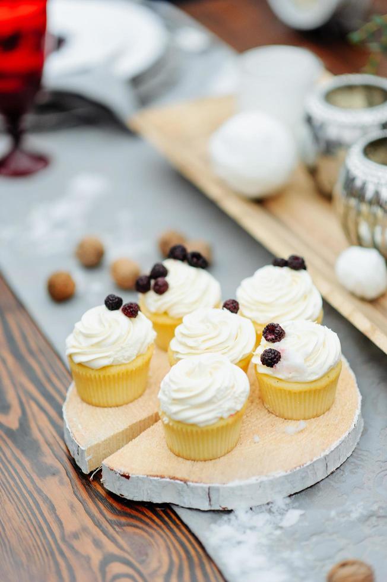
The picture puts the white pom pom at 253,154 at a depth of 117 cm.
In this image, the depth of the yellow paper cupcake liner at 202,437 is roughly 87 cm.
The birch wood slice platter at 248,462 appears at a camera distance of 88 cm.
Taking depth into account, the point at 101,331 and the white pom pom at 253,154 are 33 cm apart.
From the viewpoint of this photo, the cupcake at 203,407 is 86 cm away.
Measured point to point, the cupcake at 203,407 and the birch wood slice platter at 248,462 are 6 cm apart.
